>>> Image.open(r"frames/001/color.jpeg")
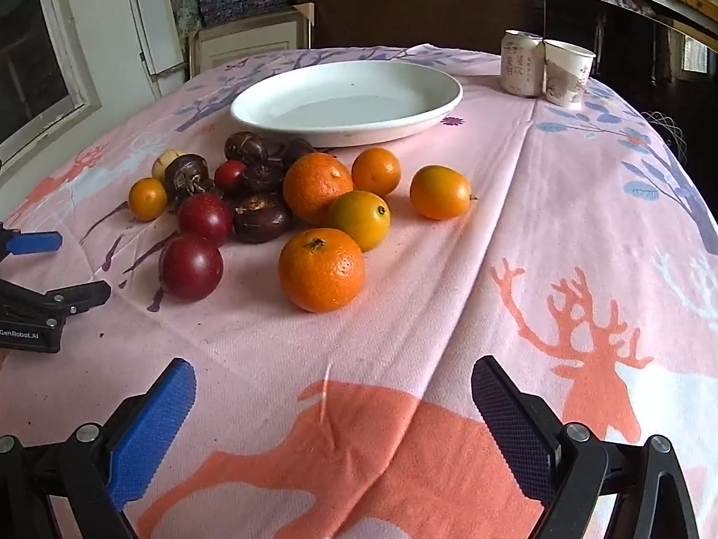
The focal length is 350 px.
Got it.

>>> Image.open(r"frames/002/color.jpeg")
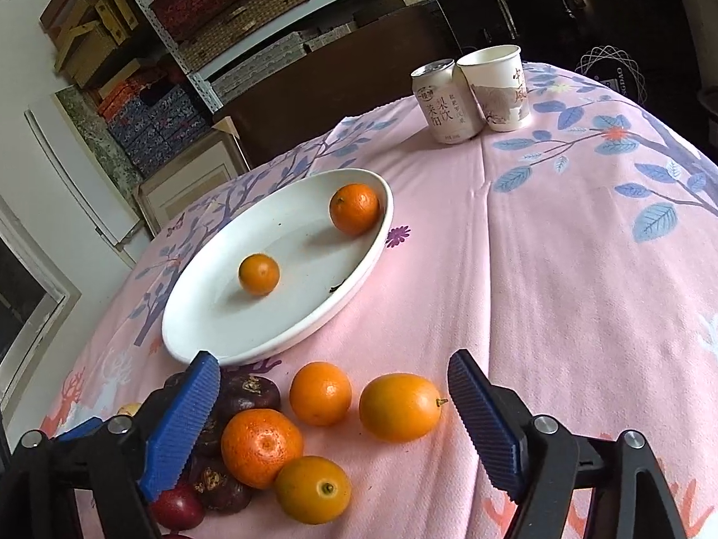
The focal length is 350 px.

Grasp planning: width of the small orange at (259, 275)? 3.8 cm
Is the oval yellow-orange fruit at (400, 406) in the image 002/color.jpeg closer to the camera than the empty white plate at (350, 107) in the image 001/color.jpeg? Yes
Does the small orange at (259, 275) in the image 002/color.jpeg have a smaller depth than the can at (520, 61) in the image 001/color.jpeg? Yes
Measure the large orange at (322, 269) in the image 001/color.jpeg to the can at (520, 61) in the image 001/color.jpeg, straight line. 41.2 cm
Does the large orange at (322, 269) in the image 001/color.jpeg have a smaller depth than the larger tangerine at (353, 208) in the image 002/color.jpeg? Yes
